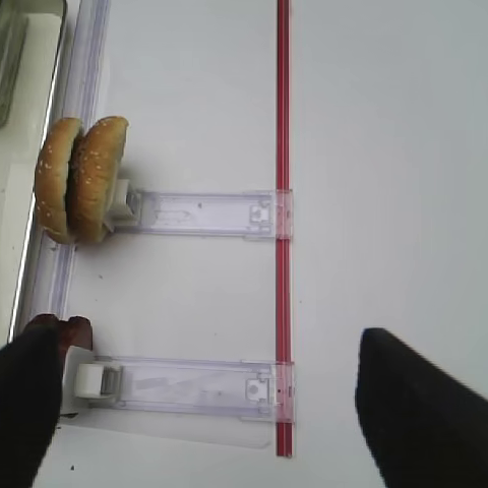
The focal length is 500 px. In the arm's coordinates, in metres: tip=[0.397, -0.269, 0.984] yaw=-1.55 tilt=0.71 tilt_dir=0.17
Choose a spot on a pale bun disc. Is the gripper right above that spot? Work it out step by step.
Pale bun disc: pixel (51, 172)
Spot straight below the gripper: (251, 384)
Gap right in the picture ≈ -0.112 m
Gap up in the picture ≈ 0.119 m
Picture right, in the arm's axes = (cos(yaw), sin(yaw)) = (cos(-1.55), sin(-1.55)) = (0.021, -1.000)
Picture up, in the arm's axes = (-sin(yaw), cos(yaw)) = (1.000, 0.021)
Move = gap right · picture right + gap up · picture up = -0.112 · (0.021, -1.000) + 0.119 · (1.000, 0.021) = (0.117, 0.114) m
Target = tip + move = (0.397, -0.269) + (0.117, 0.114) = (0.514, -0.155) m
Length of the move = √(0.117² + 0.114²) = 0.163 m
Lined up (within 0.02 m)? 0.163 ≥ 0.02, so no
